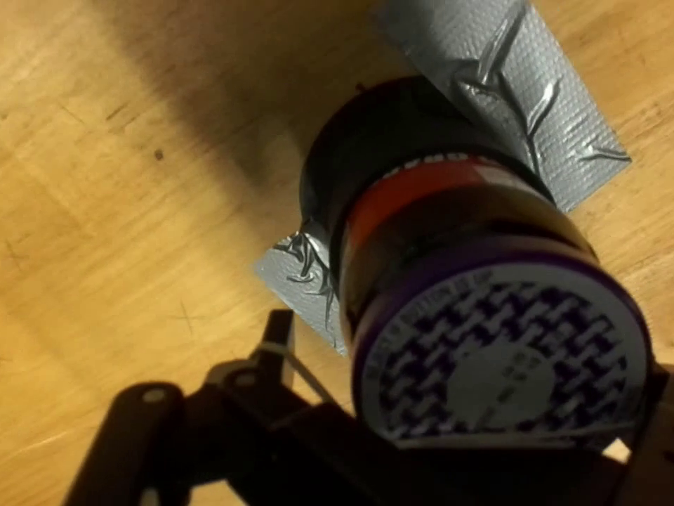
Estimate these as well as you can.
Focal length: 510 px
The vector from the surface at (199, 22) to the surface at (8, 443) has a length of 10.7 in.
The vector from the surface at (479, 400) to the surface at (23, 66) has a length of 8.7 in.
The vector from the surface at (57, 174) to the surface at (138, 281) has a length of 2.5 in.
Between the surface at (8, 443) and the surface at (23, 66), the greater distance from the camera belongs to the surface at (8, 443).
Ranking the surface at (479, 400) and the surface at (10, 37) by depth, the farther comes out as the surface at (10, 37).
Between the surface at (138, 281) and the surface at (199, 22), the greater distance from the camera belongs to the surface at (138, 281).
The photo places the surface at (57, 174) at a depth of 9.3 in.
